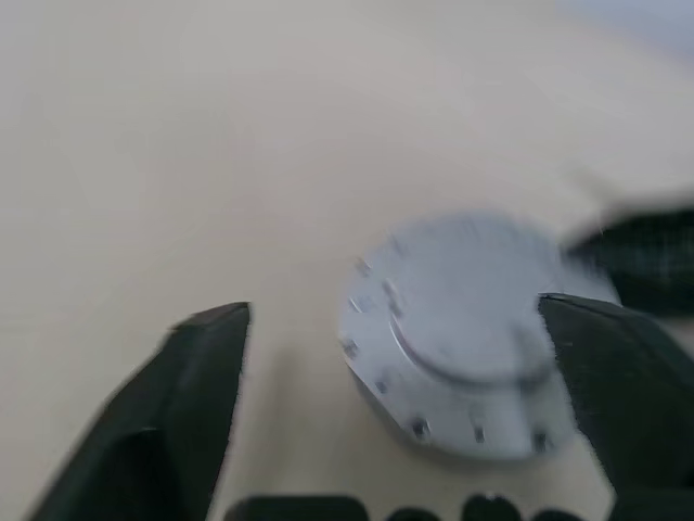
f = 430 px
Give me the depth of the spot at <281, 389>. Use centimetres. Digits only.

13.3

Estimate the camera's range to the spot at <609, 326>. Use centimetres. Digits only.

7.6

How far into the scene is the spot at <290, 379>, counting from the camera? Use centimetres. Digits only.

13.7

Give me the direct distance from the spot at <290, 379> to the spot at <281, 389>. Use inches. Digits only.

0.2

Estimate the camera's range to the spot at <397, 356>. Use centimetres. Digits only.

12.9

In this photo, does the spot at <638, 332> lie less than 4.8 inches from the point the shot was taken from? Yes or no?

yes

